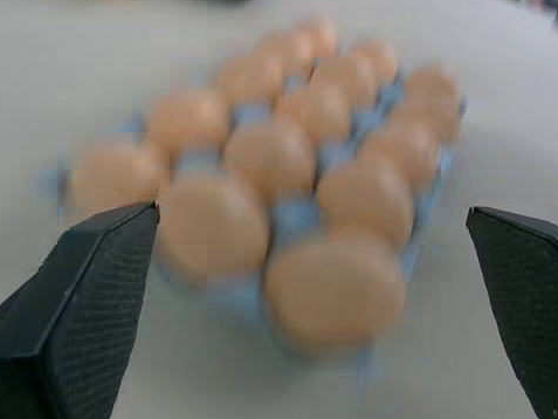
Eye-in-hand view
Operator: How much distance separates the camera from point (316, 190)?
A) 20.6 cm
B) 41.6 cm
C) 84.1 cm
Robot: A
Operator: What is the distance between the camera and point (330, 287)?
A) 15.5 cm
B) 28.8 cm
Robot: A
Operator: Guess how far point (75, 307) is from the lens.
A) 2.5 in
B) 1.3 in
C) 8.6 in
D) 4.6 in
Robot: A
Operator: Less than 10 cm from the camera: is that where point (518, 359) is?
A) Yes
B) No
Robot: A
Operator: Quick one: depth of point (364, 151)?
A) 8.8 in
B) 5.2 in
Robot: A
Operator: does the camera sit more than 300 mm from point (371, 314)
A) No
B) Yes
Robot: A
